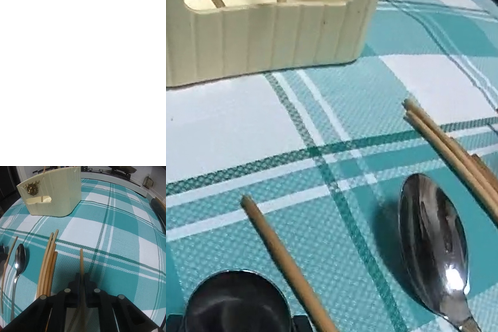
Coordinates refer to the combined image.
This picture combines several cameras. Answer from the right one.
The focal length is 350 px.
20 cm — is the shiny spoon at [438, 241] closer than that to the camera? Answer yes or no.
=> Yes
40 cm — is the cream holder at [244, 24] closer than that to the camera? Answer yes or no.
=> Yes
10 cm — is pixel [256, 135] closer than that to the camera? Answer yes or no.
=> No
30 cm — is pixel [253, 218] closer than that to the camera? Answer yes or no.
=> Yes
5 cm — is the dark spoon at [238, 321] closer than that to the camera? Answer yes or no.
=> No
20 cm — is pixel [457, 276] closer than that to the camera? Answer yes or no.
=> Yes
